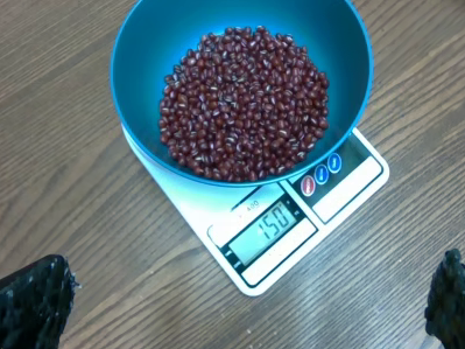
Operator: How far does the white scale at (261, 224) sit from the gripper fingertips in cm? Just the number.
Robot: 19.9
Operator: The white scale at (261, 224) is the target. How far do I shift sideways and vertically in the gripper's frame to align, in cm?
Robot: right by 0.4, down by 11.2
